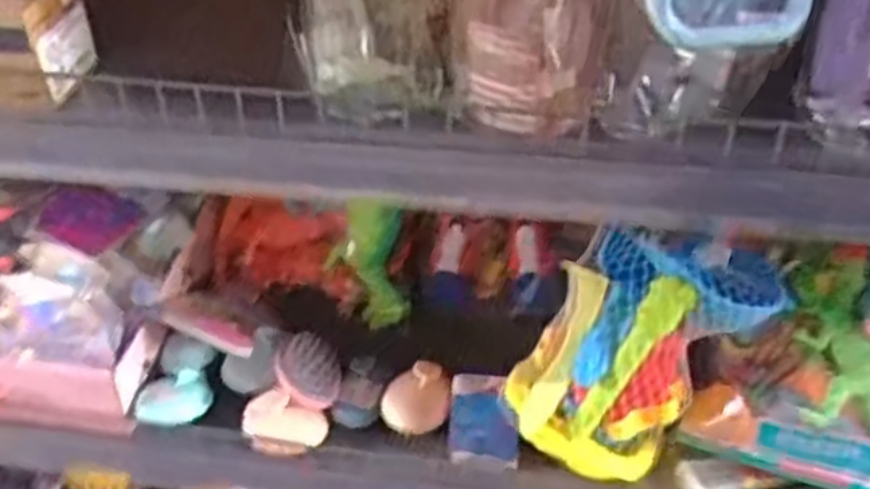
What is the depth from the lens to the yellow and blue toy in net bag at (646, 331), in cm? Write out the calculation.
Edge pixels: (716, 241), (538, 452)
Real size parallel to the image plane ≈ 24.6 cm
Size in pixels = sqrt((716 - 538)^2 + (452 - 241)^2) = 276 px
Focal length ≈ 970 px
Distance from the camera = focal length * real size / size in pixels = 970 * 24.6 / 276 = 86.5 cm
